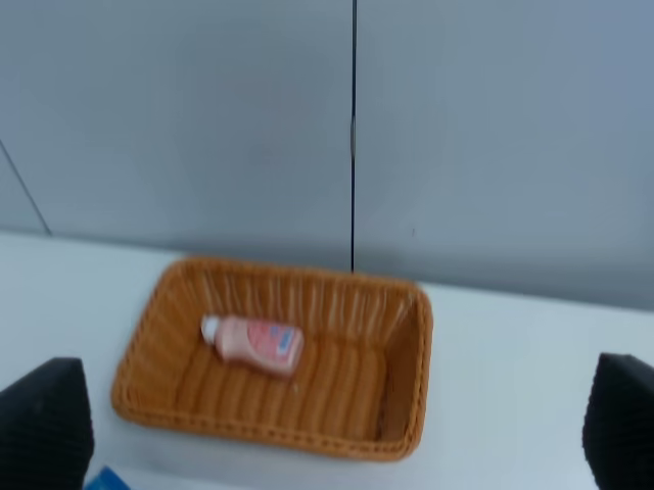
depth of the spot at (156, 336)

64.2 cm

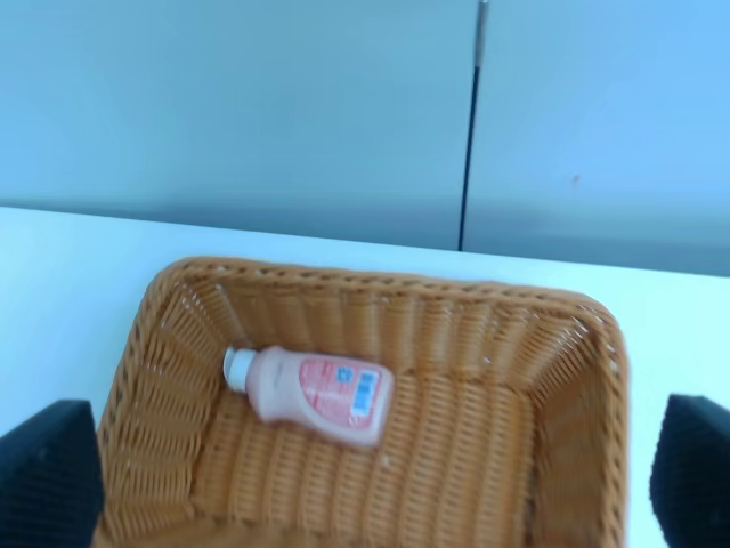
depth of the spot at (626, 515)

36.0 cm

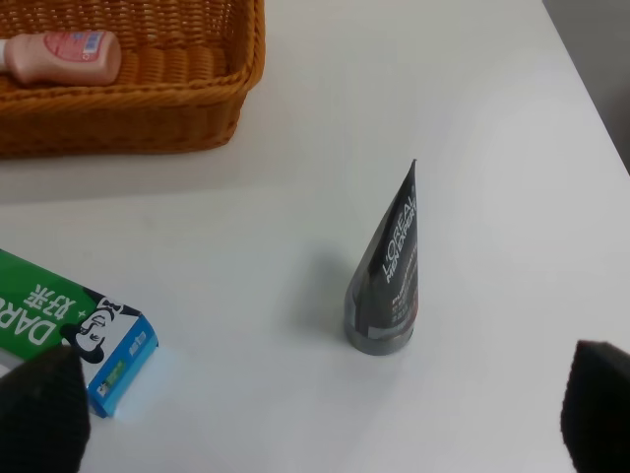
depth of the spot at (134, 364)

38.4 cm

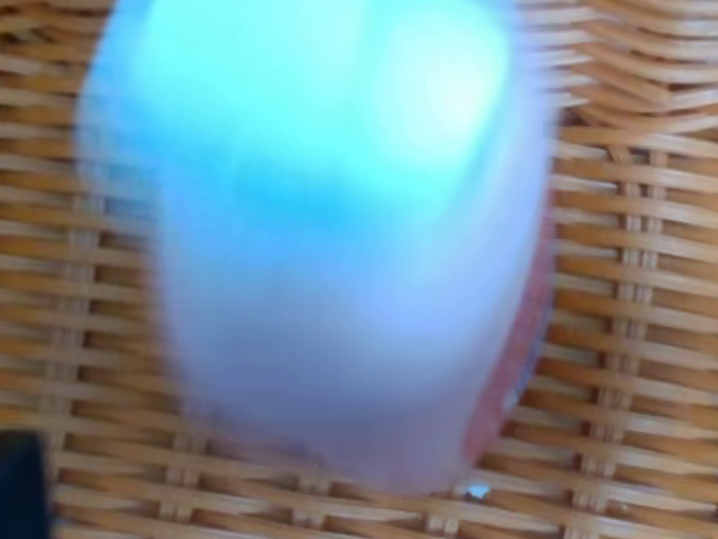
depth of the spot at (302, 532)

17.6 cm

